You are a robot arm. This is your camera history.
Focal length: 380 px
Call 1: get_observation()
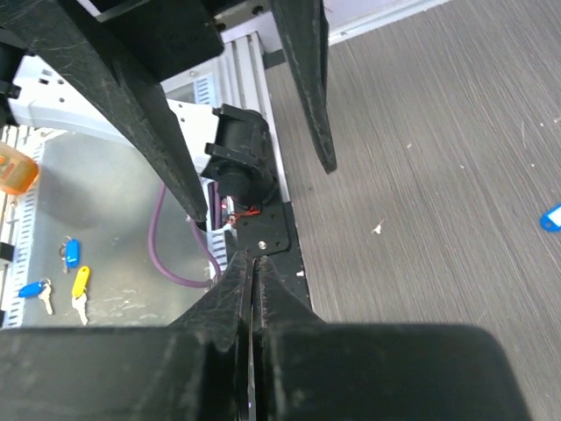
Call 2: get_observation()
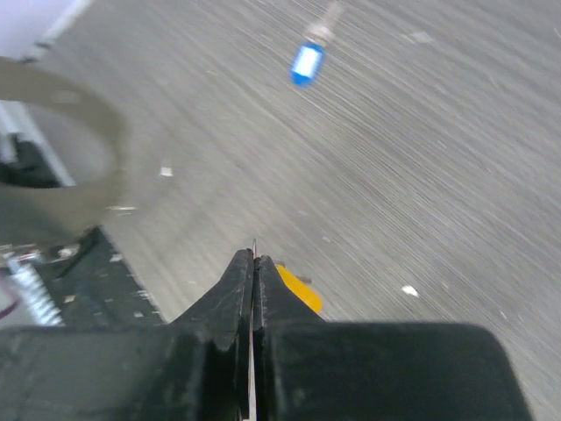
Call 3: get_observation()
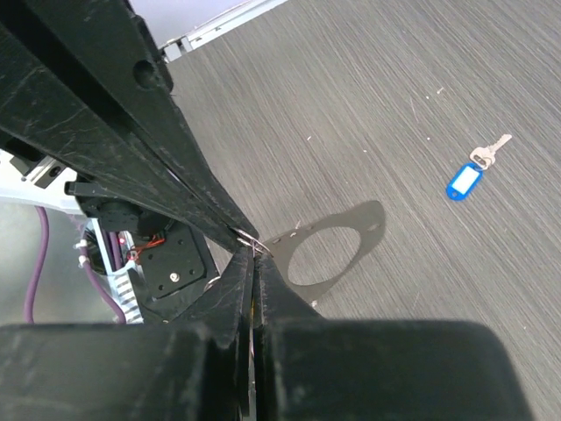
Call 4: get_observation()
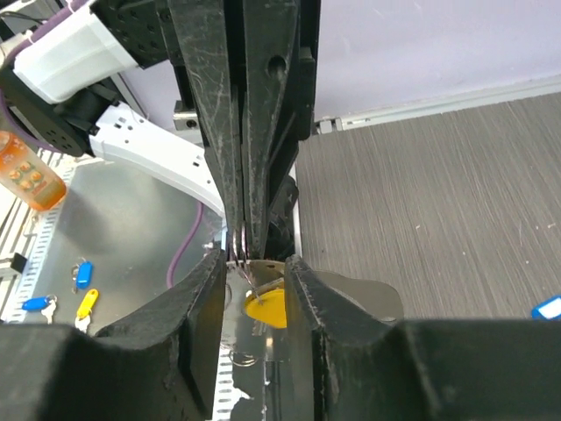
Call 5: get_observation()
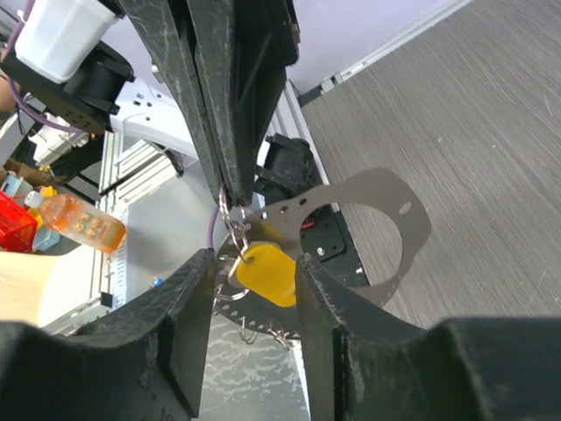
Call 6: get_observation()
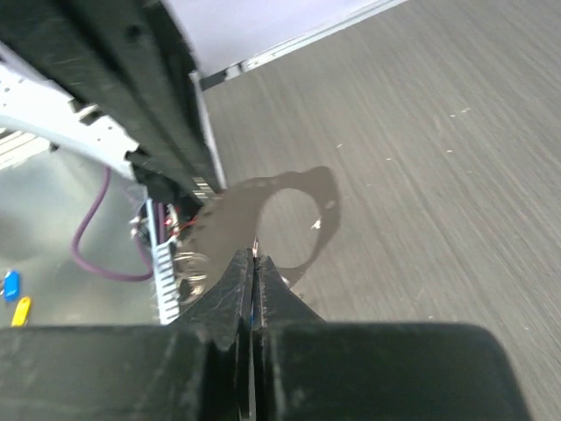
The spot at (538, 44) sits 52.1 centimetres from the camera.
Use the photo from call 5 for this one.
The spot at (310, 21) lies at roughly 68.7 centimetres from the camera.
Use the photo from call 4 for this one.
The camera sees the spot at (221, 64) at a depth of 15.0 centimetres.
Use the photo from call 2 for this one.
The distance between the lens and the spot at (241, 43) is 43.5 centimetres.
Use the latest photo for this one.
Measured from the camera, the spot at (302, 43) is 64.6 centimetres away.
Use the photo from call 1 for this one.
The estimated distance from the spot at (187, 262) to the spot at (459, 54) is 47.6 centimetres.
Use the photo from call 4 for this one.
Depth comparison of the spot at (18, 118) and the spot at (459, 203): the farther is the spot at (459, 203).
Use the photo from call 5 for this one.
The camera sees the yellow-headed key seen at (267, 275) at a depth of 15.8 centimetres.
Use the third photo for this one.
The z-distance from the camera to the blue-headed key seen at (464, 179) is 42.1 centimetres.
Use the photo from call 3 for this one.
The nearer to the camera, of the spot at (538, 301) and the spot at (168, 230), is the spot at (538, 301).
